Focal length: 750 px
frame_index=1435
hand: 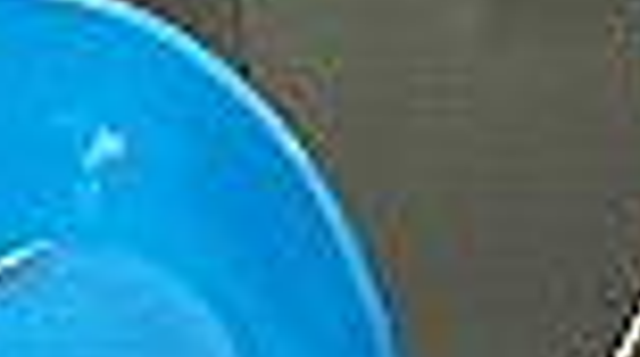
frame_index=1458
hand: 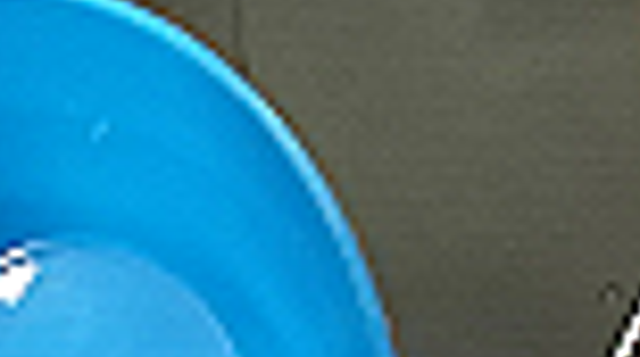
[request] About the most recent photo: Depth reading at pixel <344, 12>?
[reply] 44.3 cm
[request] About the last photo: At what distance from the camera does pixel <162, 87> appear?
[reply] 14.4 cm
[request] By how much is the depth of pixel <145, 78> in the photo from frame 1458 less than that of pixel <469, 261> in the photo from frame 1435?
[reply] 25.5 cm
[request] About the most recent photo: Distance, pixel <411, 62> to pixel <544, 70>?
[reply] 6.9 cm
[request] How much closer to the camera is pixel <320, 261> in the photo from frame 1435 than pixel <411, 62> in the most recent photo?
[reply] 30.6 cm
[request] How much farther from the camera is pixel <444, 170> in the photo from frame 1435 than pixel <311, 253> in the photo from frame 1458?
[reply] 28.0 cm
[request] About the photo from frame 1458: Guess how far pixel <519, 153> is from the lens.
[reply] 40.6 cm
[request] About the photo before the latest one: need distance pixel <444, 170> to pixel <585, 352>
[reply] 11.3 cm
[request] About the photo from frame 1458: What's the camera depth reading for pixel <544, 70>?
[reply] 41.0 cm
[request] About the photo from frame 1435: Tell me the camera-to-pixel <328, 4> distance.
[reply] 44.6 cm
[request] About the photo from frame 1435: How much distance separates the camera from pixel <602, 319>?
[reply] 37.8 cm
